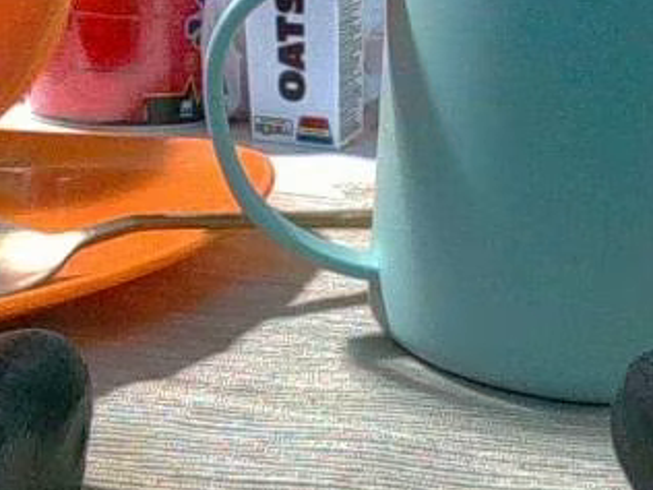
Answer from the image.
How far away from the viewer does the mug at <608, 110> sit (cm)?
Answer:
Approximately 13.4 cm.
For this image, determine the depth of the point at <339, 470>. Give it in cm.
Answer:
Roughly 11.8 cm from the viewpoint.
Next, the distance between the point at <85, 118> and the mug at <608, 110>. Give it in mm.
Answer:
I get 378 mm.
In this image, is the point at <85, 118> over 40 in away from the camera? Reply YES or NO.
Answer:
NO
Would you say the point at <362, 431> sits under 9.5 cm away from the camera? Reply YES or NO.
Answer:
NO
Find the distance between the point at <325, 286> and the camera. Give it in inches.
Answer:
It's 7.9 in away.
